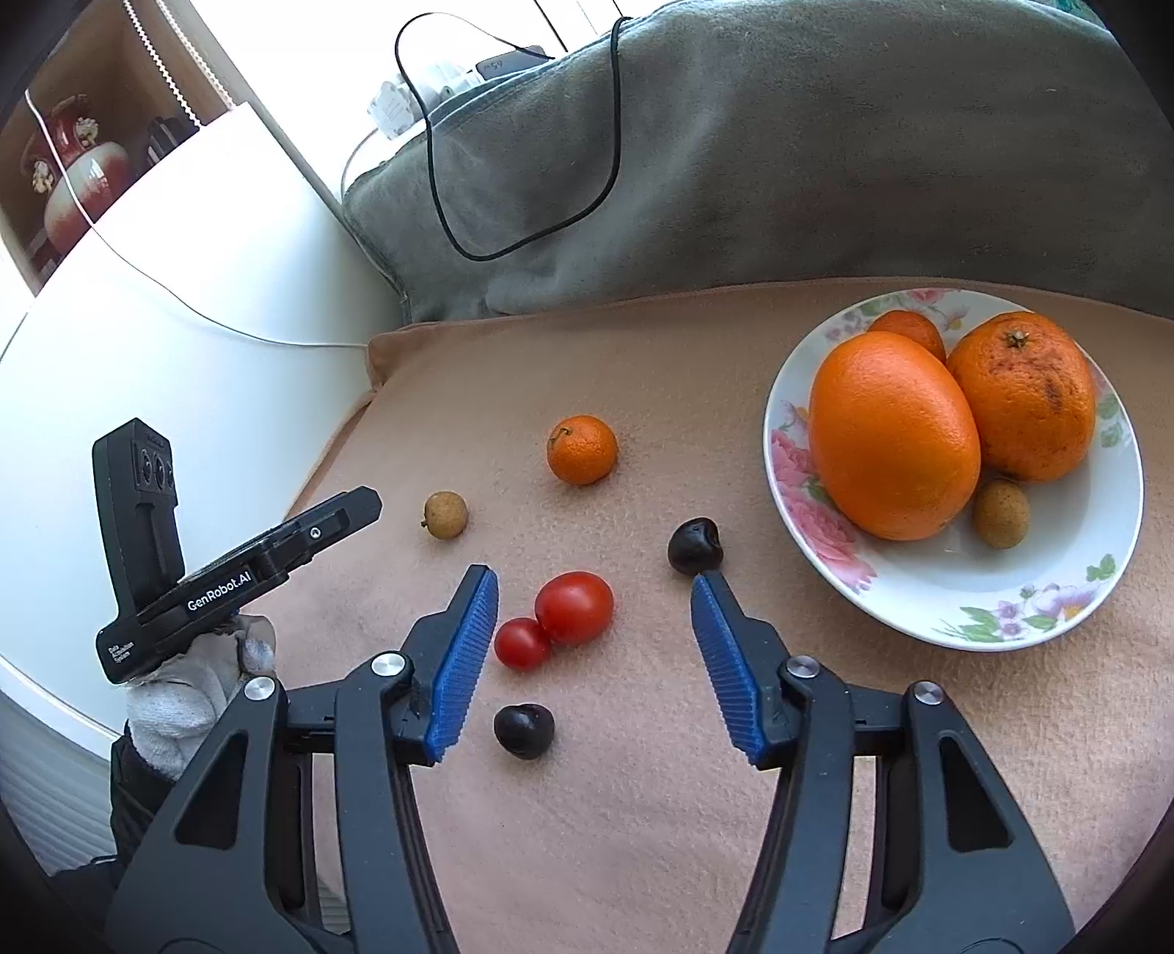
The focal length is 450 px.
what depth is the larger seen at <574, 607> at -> 17.5 centimeters
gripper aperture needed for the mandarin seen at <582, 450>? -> 3.7 centimeters
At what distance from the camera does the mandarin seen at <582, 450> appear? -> 22.7 centimeters
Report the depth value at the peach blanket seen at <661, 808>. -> 12.5 centimeters
